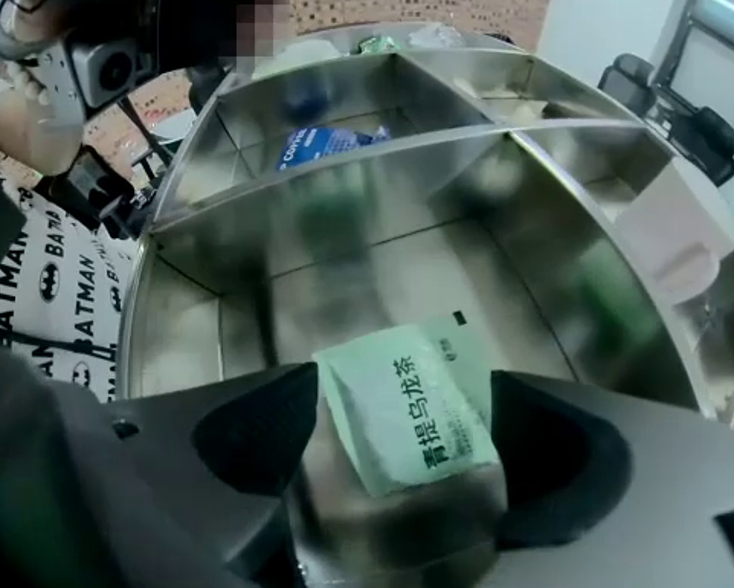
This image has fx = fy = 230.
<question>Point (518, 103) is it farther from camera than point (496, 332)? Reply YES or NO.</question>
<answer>YES</answer>
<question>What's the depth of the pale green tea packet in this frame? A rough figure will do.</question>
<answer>118 millimetres</answer>
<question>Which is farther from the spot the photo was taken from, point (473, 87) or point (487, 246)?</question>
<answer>Point (473, 87)</answer>
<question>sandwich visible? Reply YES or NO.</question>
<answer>NO</answer>
